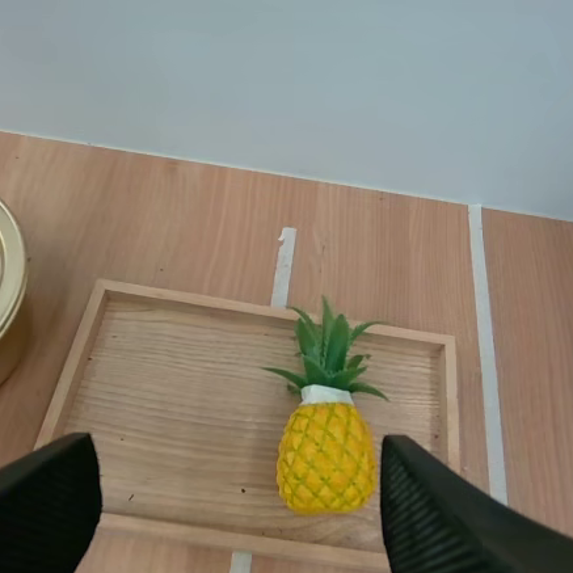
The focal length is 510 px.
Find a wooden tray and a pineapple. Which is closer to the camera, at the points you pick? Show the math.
Wooden tray: at (176, 400), depth: about 33.8 cm
Pineapple: at (327, 453), depth: about 27.4 cm
Comparison: 27.4 < 33.8
Answer: pineapple
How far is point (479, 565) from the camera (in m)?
0.066
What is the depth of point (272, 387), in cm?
34.9
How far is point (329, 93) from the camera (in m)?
0.377
